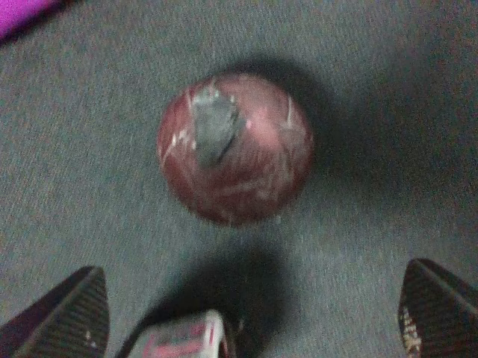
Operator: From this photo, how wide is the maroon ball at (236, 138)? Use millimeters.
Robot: Side to side, the width of the maroon ball at (236, 138) is about 52 mm.
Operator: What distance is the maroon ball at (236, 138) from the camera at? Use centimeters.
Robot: The depth of the maroon ball at (236, 138) is 14.3 cm.
